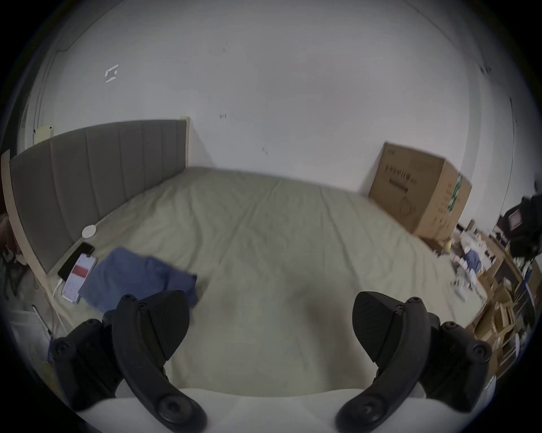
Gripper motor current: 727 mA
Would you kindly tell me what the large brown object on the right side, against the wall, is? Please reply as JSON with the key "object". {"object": "cardboard box"}
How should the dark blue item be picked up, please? Gently pinch a raised fold.
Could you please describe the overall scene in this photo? The view shows a bed-like surface covered with a pale greenish-beige sheet, with a grey padded panel on the left and a plain light wall behind. A folded dark blue cloth and a few small items lie on the left, while a large cardboard box and some clutter are on the right. Dark gripper parts are visible along the bottom edge.
Check whether the distance from the camera to the point at (x=211, y=148) exceeds 60 centimeters. Yep.
How much distance separates the camera from the point at (x=138, y=278)? Answer in centimetres. 24.5
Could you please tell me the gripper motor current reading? The gripper motor current is 727 mA.
How far into the scene is the point at (x=224, y=310), counting from the camera? Answer in centimetres. 25.7
which one is more distant the point at (x=151, y=267) or the point at (x=307, y=136) point at (x=307, y=136)
